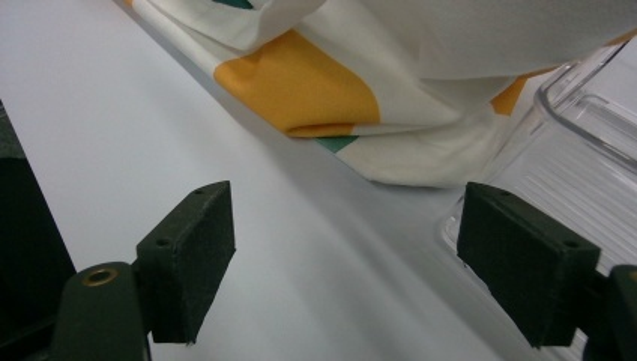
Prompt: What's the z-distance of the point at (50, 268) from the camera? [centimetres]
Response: 20.1 centimetres.

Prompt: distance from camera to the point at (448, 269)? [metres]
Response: 0.139 metres.

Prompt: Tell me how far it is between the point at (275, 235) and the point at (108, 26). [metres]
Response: 0.192 metres.

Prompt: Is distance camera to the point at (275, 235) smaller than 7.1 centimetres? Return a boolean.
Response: False

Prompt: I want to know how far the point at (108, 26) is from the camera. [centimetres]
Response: 21.8 centimetres.

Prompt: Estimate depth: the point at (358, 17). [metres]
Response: 0.142 metres.

